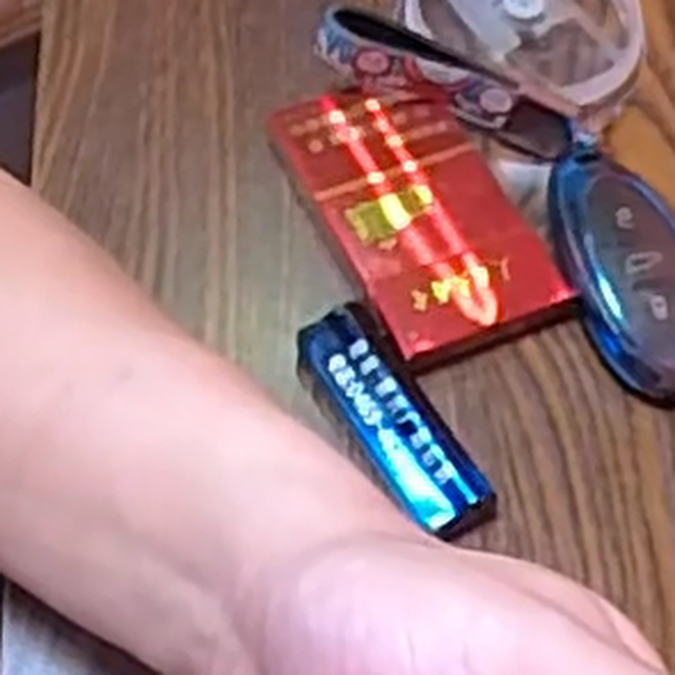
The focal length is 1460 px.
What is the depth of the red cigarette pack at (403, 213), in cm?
45.2
